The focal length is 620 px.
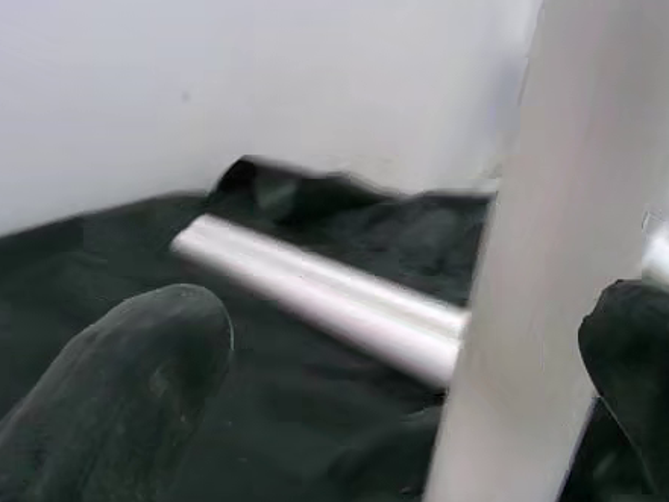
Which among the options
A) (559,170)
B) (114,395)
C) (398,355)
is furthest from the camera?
(398,355)

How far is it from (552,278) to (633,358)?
39mm

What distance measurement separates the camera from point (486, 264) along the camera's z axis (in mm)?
134

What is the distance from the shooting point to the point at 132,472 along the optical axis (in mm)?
66

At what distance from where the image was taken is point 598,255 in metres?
0.118

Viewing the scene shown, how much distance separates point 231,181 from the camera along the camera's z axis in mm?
806

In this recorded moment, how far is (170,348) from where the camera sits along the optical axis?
78 mm

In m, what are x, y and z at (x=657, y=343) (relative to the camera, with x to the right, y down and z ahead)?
(0.042, 0.012, 0.078)

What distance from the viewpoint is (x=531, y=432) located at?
0.445 ft

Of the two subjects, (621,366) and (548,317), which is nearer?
(621,366)

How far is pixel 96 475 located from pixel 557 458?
0.114 m

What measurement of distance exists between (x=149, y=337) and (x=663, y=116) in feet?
0.307

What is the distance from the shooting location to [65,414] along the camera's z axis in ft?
0.205

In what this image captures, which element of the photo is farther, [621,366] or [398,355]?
[398,355]

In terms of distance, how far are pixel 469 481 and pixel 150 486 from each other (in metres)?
0.097

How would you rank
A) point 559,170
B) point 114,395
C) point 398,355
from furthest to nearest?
point 398,355 > point 559,170 > point 114,395

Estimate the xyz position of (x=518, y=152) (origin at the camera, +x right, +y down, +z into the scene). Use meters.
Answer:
(0.036, -0.020, 0.121)

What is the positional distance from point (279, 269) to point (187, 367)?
1.696ft

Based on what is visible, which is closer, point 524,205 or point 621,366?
point 621,366

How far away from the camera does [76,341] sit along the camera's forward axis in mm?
75

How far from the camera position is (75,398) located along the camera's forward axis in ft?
0.211

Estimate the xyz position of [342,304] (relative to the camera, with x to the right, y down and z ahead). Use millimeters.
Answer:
(7, 47, 544)
